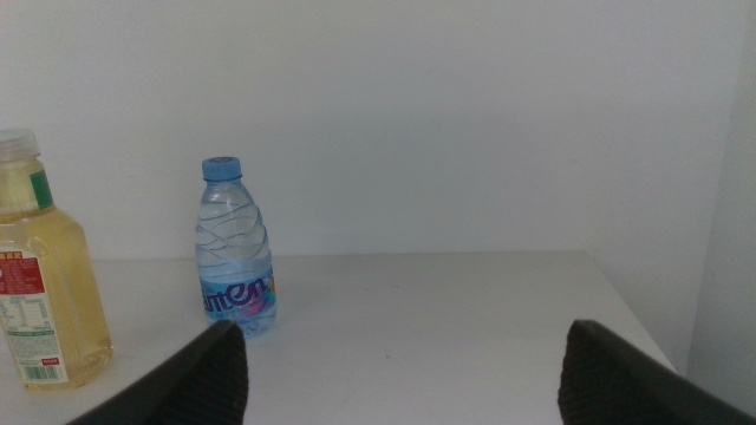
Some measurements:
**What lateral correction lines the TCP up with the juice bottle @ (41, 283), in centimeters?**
25.0 centimeters left

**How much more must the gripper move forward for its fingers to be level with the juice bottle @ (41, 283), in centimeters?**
24.4 centimeters

